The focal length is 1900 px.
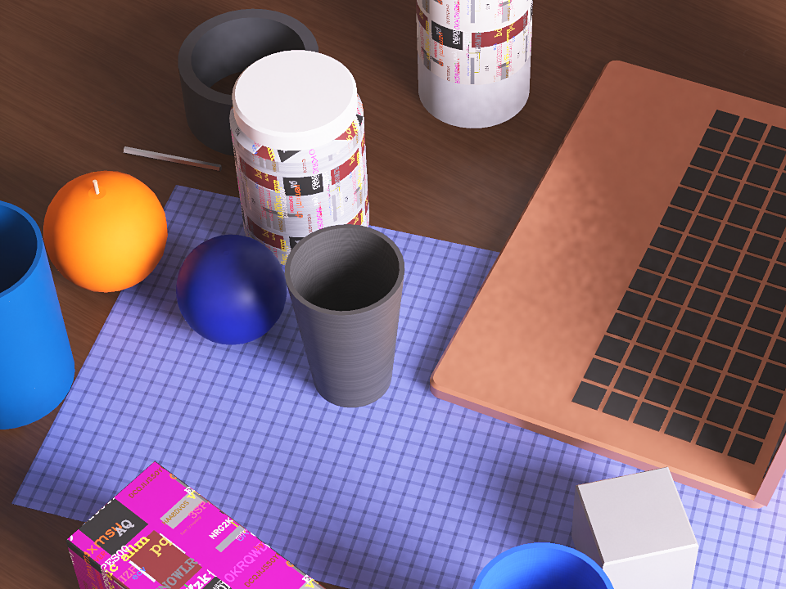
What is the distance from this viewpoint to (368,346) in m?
1.074

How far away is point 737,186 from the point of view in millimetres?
1214

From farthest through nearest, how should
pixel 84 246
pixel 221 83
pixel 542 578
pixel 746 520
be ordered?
pixel 221 83
pixel 84 246
pixel 746 520
pixel 542 578

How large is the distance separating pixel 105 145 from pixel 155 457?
262 millimetres

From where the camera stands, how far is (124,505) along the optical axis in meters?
1.003

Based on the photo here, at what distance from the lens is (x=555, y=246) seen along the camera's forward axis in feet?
3.894

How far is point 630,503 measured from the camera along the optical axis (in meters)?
1.015

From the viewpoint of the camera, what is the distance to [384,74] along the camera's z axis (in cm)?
130.9

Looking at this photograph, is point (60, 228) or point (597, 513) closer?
point (597, 513)

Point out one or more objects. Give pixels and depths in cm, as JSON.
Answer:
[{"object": "block", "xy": [636, 530], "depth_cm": 100.4}]

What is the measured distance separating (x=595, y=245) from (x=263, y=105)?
22.9cm

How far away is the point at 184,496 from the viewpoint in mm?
1006

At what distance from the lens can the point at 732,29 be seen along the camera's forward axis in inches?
52.28

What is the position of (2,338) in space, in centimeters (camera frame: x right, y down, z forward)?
(-21.9, 2.5, 106.2)

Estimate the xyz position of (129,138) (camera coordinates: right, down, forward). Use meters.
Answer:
(-0.177, -0.105, 1.276)

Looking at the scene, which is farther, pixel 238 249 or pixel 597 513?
pixel 238 249

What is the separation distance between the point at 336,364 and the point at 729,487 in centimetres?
23.3

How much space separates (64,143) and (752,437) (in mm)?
501
